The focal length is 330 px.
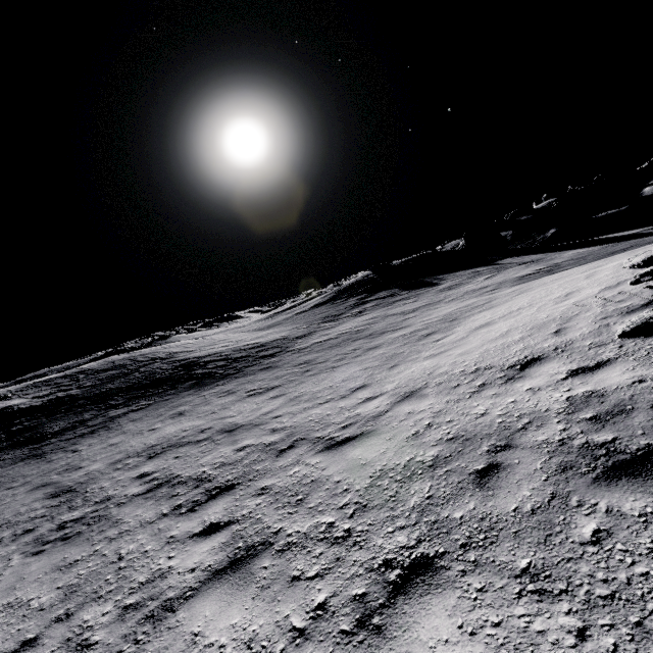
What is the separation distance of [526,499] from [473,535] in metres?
0.61

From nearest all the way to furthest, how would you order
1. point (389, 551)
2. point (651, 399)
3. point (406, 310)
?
1. point (389, 551)
2. point (651, 399)
3. point (406, 310)

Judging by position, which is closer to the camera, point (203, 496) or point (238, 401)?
point (203, 496)

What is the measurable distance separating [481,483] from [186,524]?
4.56 m

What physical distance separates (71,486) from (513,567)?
1047 cm

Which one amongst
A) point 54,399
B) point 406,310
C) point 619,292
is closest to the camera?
point 619,292

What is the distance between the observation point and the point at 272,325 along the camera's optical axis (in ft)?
99.2

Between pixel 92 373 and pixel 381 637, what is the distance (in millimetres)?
28318

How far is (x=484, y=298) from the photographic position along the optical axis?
46.8 feet

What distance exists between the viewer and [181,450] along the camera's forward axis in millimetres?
8734

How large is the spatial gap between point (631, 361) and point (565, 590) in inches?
130

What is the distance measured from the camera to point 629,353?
4.45 metres

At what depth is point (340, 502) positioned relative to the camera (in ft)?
14.0

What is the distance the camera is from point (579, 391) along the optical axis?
4.11m

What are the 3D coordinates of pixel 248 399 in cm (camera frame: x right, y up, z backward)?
(-270, -252, -1127)

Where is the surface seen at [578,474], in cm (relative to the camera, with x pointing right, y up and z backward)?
(235, -139, -305)

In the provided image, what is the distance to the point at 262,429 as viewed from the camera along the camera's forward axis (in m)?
8.23

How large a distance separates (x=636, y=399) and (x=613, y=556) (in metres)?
2.00

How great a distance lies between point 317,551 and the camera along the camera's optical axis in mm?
3592

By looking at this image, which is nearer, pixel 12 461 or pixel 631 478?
pixel 631 478

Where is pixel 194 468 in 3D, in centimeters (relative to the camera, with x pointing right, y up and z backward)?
(-297, -319, -733)

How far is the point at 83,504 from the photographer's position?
739 cm

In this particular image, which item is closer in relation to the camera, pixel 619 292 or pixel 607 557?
pixel 607 557
